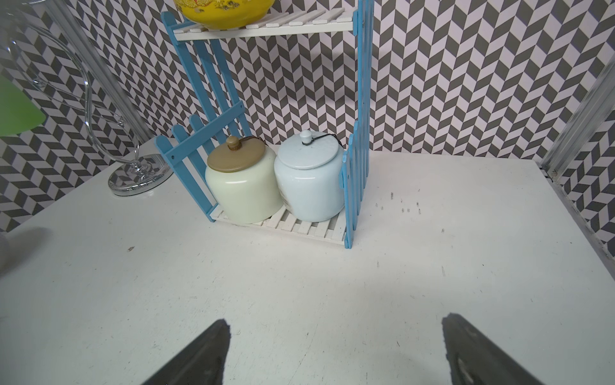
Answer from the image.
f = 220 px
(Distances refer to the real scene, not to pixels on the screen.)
### Next, the distance between the spot at pixel (321, 338) and the spot at pixel (257, 100).
52.6 cm.

### Tell me how far into the scene the spot at pixel (257, 100) sits, measured from the camera.
56.1 cm.

### Measure the straight-line distance from the spot at pixel (198, 209) to the spot at pixel (107, 236).
17.3 cm.

